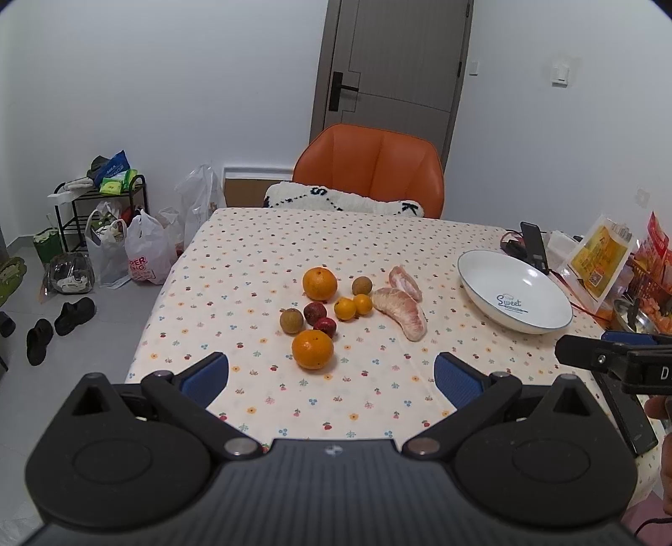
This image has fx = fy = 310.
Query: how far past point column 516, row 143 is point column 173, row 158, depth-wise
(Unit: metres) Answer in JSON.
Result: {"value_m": 0.38}
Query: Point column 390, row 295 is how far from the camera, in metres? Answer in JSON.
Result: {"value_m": 0.39}
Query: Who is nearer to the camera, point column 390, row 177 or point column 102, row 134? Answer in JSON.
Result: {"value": "point column 390, row 177"}
